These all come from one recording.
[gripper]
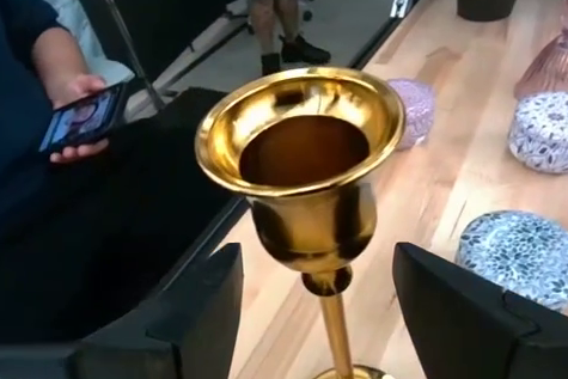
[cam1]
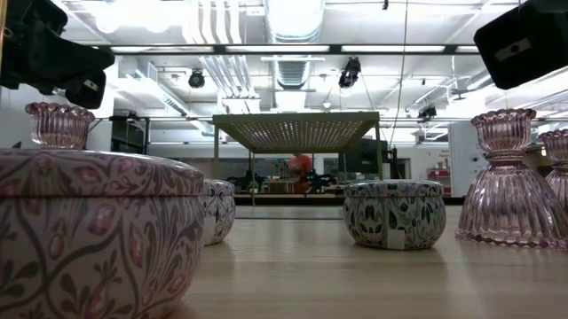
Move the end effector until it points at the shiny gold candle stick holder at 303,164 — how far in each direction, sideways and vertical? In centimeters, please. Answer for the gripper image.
0.7 cm to the left, 3.1 cm up
